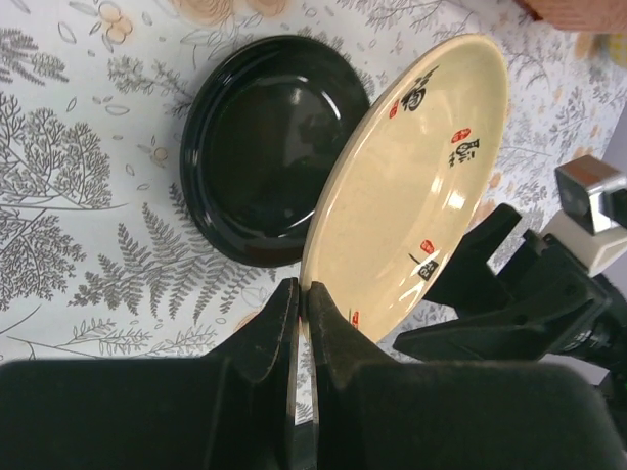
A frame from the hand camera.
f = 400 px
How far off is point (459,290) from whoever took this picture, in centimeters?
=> Estimated at 33.7 centimeters.
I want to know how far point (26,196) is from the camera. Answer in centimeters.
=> It's roughly 19.3 centimeters from the lens.
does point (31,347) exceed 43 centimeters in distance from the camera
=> no
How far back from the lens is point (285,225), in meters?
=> About 0.287 meters from the camera.
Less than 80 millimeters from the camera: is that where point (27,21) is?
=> no
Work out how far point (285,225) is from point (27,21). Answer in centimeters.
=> Close to 17.8 centimeters.
